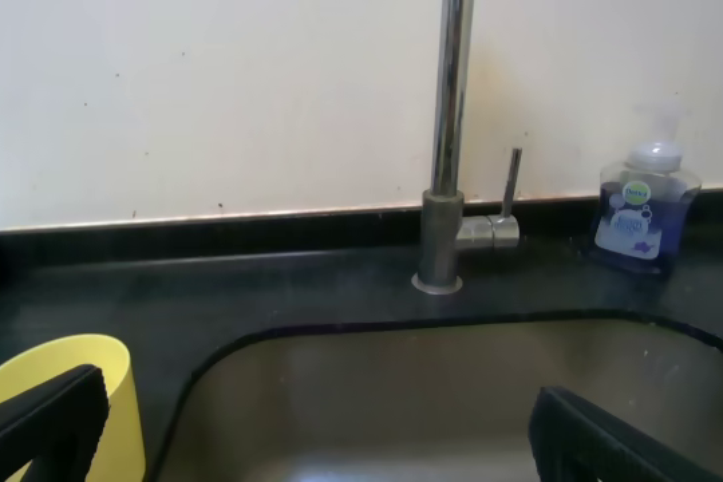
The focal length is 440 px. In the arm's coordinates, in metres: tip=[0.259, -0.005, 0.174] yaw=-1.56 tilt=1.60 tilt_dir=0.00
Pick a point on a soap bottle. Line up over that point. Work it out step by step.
Soap bottle: at (641, 216)
Spot straight below the gripper: below the image
Offset right in the image: about 0.294 m
Offset up in the image: about 0.315 m
Image right, in the arm's axes = (cos(yaw), sin(yaw)) = (cos(-1.56), sin(-1.56)) = (0.011, -1.000)
Image up, in the arm's axes = (-sin(yaw), cos(yaw)) = (1.000, 0.011)
Move = offset right * image right + offset up * image up = 0.294 * (0.011, -1.000) + 0.315 * (1.000, 0.011) = (0.318, -0.291) m
Goal = tip + move = (0.259, -0.005) + (0.318, -0.291) = (0.577, -0.296) m
Length of the move = sqrt(0.318^2 + (-0.291)^2) = 0.431 m
Already lined up (within 0.02 m)? 0.431 >= 0.02, so no
